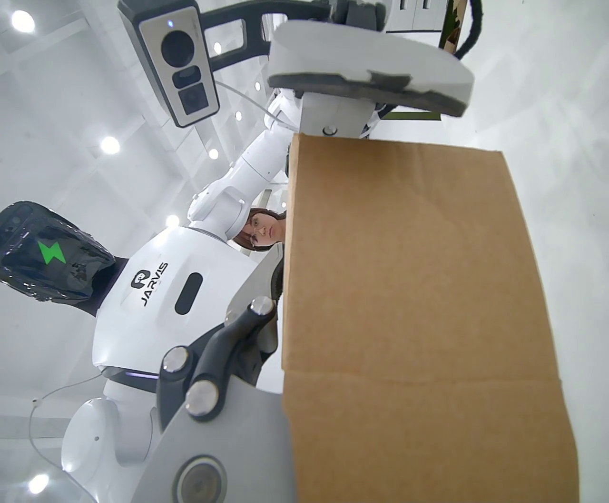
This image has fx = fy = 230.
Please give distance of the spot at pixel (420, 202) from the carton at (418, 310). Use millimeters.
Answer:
32
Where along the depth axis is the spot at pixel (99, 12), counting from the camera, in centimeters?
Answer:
288
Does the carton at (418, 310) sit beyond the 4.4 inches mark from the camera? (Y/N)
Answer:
N
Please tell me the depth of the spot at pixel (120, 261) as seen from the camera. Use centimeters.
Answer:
48
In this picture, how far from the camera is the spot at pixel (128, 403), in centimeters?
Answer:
33
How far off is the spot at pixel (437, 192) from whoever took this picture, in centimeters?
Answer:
7
